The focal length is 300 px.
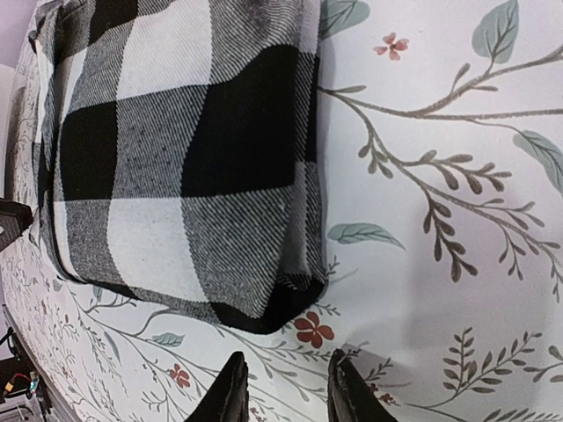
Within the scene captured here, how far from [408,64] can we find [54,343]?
392mm

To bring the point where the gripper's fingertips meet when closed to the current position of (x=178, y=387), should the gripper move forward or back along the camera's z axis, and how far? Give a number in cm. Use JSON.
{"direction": "forward", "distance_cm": 4.6}

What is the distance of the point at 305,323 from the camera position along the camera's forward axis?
4.03 inches

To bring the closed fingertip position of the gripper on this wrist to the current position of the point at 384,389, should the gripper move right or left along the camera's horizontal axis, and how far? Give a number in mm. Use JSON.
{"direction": "right", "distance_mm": 34}

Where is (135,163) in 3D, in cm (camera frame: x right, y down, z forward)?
(-5.1, -1.6, 9.4)

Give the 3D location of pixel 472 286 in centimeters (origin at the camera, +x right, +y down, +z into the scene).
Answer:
(5.7, 2.3, 7.6)

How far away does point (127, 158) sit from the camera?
3.78 inches

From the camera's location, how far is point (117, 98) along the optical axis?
0.097 meters

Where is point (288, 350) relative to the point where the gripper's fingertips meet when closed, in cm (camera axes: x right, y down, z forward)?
(0.1, 0.1, 1.3)

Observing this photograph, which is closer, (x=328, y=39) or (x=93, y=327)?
(x=328, y=39)

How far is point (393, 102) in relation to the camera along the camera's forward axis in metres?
0.087

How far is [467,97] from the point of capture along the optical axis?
75 millimetres

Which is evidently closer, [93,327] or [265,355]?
[265,355]

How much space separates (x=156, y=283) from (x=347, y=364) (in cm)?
7.0

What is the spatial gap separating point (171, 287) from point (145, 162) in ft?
0.142

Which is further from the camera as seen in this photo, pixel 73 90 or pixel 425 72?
pixel 73 90

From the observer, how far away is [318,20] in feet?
0.316

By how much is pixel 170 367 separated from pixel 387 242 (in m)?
0.132

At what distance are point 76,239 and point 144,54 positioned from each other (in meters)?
0.085

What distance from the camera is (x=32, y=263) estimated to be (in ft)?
0.879

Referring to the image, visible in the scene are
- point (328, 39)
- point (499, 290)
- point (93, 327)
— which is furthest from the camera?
point (93, 327)

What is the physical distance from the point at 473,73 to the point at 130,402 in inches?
10.52

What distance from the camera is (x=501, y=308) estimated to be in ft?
0.233

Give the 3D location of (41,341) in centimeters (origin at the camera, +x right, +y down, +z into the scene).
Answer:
(-31.7, 17.3, 27.8)

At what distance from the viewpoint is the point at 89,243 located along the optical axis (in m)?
0.108

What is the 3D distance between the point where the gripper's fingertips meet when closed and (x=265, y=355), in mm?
21

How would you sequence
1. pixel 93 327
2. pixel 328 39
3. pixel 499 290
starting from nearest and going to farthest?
1. pixel 499 290
2. pixel 328 39
3. pixel 93 327
